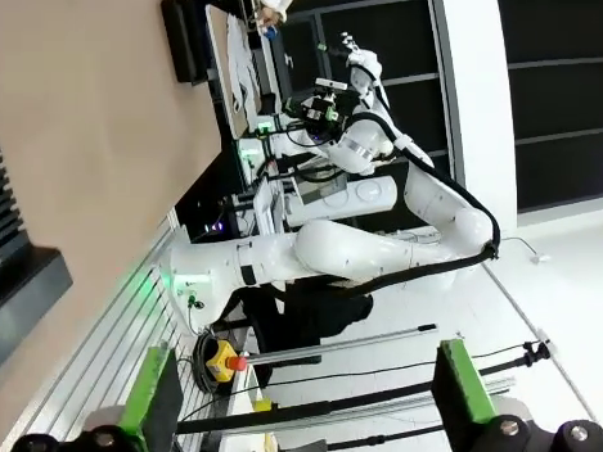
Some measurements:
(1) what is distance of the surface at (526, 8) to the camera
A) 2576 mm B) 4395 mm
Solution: B
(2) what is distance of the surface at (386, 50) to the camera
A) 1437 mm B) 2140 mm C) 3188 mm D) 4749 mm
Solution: D
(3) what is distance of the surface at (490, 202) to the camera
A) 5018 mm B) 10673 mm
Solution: A
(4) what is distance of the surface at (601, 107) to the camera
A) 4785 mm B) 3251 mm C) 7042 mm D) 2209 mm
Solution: A
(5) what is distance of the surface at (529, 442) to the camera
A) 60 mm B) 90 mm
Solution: B
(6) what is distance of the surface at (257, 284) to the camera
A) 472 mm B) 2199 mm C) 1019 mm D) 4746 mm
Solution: C
